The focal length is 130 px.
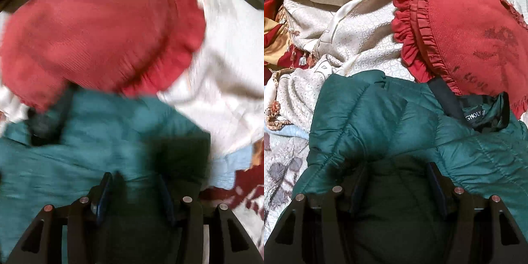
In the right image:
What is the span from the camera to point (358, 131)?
117 millimetres

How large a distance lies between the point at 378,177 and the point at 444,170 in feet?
0.214

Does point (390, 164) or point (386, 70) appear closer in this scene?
point (390, 164)

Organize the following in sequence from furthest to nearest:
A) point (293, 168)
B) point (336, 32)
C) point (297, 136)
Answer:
point (336, 32), point (297, 136), point (293, 168)

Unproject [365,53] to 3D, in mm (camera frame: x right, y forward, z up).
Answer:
(-57, 214, 149)

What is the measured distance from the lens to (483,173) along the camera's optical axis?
0.112 m

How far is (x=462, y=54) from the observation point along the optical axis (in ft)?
0.570

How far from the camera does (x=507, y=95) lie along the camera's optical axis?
0.194 meters

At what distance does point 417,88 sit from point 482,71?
12.9 cm

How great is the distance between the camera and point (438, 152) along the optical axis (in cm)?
13.0

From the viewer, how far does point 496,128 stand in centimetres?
19.2

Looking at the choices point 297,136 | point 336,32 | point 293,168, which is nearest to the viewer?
point 293,168

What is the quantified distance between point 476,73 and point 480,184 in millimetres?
187

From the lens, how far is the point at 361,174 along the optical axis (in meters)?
0.092

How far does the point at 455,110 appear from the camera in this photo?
19.3cm

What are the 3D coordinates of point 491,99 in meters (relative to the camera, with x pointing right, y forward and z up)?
(0.186, 0.205, 0.066)

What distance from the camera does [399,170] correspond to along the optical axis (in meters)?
0.114

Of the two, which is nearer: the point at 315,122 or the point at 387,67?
the point at 315,122

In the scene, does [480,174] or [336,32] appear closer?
[480,174]

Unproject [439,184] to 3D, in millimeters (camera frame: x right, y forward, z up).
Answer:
(30, 83, -36)

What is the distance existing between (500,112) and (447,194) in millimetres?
224

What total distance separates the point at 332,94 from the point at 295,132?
2.81 inches

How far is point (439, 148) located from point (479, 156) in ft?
0.159
